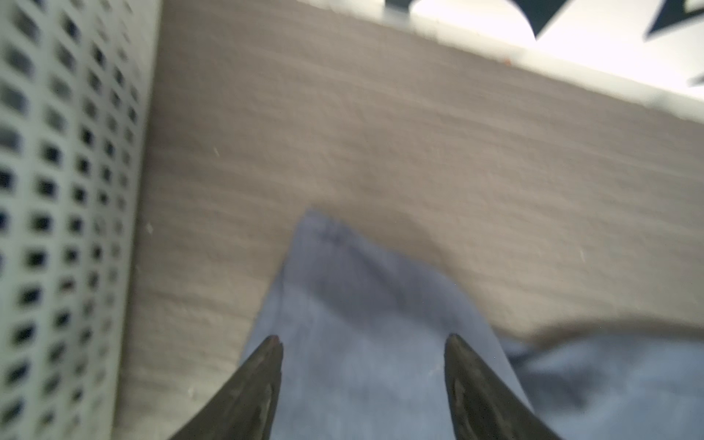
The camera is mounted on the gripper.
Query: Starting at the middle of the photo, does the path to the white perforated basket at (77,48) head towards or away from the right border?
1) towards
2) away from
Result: 2
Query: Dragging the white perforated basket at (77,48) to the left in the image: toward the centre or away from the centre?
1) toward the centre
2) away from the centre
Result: 2
